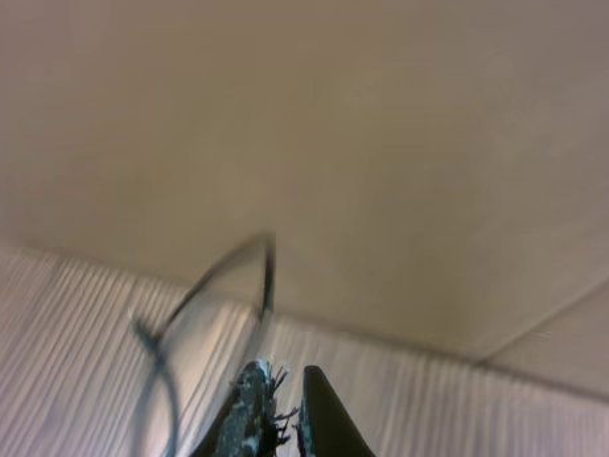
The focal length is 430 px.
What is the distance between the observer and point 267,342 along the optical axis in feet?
1.064

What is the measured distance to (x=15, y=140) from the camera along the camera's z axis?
0.749 feet

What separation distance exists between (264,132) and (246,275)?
0.140m

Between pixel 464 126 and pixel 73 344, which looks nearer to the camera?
pixel 464 126

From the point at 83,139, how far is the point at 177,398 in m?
0.196

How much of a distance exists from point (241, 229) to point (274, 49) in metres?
0.122

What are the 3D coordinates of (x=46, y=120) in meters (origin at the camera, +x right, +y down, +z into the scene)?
(-0.125, -0.052, 0.203)

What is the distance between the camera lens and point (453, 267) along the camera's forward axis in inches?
8.25

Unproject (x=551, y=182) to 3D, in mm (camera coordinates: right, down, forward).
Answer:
(85, -16, 148)

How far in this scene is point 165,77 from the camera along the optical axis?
15.4cm

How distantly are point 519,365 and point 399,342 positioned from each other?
79 millimetres

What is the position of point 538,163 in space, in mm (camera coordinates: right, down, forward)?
(77, -22, 142)

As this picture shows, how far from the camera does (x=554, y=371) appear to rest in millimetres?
278

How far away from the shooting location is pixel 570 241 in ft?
0.559

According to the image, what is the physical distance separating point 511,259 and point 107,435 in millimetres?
288

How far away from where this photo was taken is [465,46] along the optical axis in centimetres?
11.4

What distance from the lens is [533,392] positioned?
29.7 centimetres

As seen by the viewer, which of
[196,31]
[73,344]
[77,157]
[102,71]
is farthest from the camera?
[73,344]

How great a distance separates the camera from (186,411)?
0.304 metres

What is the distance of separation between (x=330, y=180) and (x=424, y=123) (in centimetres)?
5.0

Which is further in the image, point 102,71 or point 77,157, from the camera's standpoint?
point 77,157

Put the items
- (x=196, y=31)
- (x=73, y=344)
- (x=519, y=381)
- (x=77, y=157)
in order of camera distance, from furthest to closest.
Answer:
1. (x=73, y=344)
2. (x=519, y=381)
3. (x=77, y=157)
4. (x=196, y=31)

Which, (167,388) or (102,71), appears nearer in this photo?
(102,71)
